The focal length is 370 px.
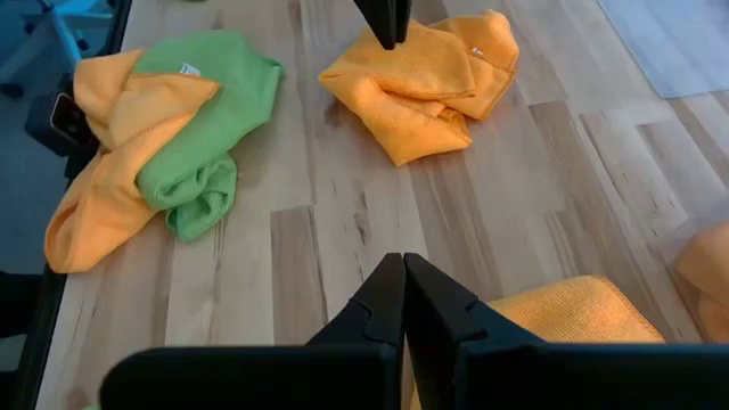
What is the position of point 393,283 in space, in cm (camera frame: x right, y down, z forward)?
(0.5, 1.7, 8.3)

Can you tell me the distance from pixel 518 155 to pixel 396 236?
141 millimetres

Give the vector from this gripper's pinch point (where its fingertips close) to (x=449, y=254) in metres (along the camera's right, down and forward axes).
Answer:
(0.055, 0.022, 0.201)

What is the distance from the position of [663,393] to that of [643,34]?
505 mm

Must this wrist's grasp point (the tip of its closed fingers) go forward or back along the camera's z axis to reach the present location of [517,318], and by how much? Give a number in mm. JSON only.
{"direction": "forward", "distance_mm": 127}

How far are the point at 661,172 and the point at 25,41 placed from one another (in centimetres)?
242.5

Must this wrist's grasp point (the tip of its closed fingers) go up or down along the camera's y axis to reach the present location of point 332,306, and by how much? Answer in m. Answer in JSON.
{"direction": "down", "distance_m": 0.063}

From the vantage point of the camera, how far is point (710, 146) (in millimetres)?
338

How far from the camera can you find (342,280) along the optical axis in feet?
1.006

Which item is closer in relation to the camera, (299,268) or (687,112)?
(299,268)

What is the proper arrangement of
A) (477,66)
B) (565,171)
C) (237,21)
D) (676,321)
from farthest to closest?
(237,21) → (477,66) → (565,171) → (676,321)

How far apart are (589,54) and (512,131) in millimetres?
142

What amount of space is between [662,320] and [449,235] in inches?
6.67

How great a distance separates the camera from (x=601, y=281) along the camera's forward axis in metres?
0.236

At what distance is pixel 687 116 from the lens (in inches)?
13.95

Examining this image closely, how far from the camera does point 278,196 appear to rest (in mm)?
347

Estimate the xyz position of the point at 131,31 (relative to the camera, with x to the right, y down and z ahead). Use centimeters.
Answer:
(-30.9, -22.5, 47.0)

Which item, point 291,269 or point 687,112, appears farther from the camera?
point 687,112

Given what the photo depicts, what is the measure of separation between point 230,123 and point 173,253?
0.417 ft

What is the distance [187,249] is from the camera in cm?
32.8

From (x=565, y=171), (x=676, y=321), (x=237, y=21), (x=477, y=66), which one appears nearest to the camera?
(x=676, y=321)

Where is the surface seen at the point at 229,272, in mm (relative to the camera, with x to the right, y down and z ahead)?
(-122, 58, 316)

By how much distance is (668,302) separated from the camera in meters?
0.281

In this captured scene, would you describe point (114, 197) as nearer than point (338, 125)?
Yes

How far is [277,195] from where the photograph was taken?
13.67 inches

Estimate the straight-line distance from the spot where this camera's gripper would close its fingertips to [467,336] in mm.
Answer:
49

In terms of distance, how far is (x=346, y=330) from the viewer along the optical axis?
0.204ft
